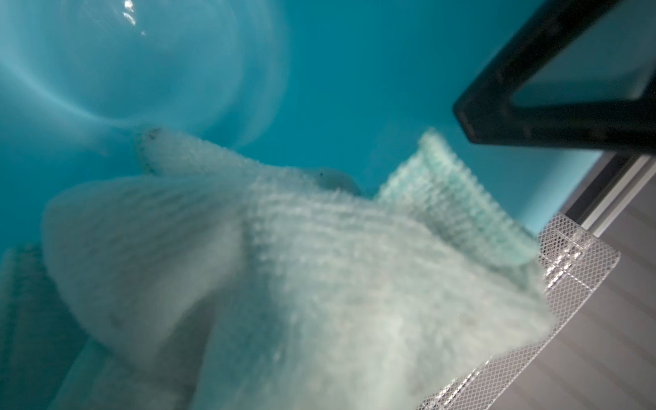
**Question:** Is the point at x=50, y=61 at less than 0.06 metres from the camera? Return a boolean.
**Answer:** False

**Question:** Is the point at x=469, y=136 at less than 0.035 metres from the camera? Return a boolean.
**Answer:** False

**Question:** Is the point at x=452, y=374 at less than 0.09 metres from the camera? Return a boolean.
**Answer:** True

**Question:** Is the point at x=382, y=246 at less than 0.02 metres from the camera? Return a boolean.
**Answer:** False

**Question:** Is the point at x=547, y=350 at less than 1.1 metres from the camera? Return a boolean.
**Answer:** True

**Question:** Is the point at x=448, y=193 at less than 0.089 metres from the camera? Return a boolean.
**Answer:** True

